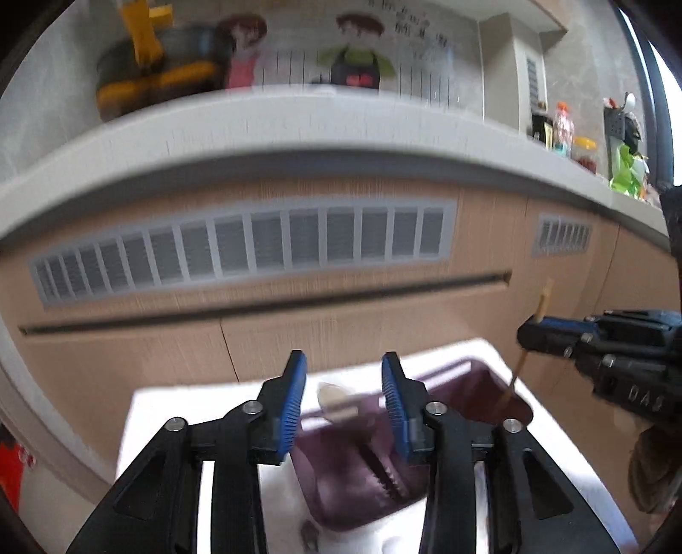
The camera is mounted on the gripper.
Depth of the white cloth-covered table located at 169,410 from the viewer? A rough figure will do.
It's about 25 cm away.
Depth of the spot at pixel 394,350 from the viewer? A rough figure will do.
It's about 36 cm away.
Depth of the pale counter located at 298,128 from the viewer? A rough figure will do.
It's about 19 cm away.
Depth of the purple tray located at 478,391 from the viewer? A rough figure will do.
It's about 21 cm away.
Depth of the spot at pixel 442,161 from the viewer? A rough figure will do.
It's about 25 cm away.
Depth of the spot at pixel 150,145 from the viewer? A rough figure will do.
It's about 15 cm away.
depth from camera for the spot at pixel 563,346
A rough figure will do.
Looks like 10 cm.
